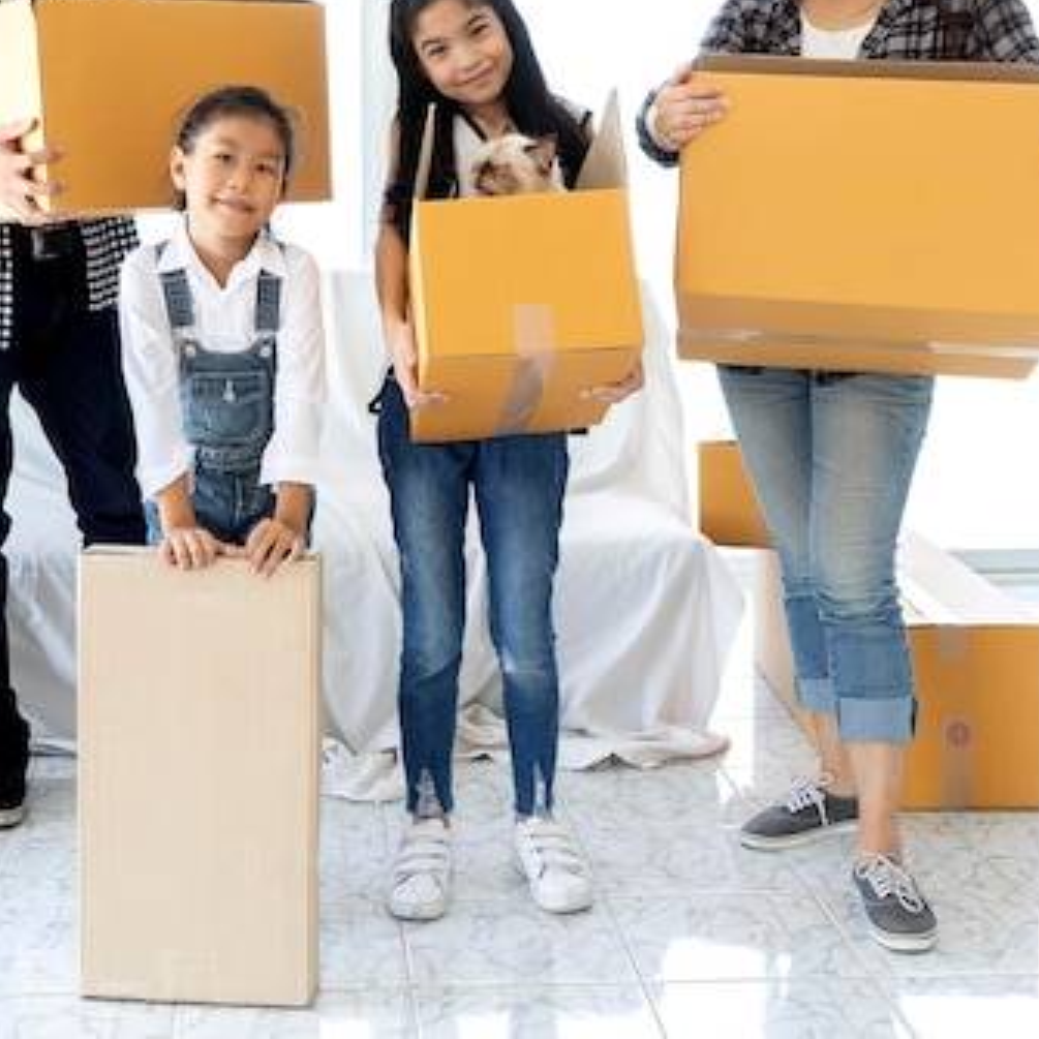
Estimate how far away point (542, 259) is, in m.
1.959
